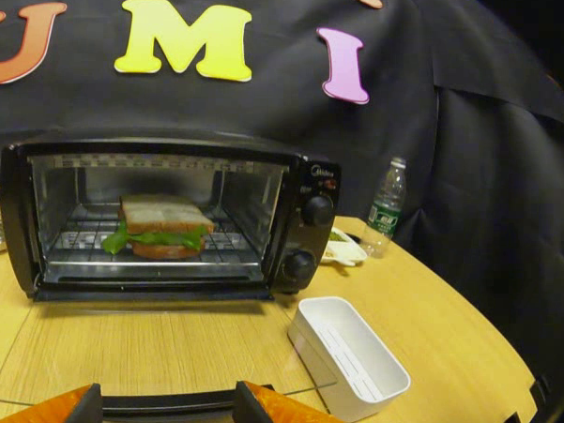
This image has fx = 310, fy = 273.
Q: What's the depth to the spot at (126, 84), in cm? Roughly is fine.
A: 55
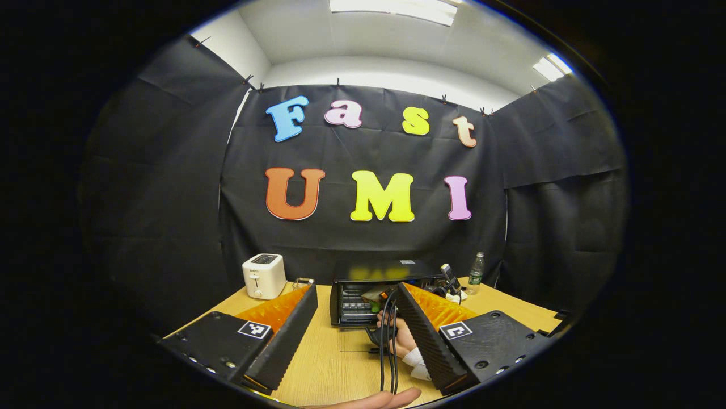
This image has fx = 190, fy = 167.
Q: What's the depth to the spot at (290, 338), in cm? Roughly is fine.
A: 7
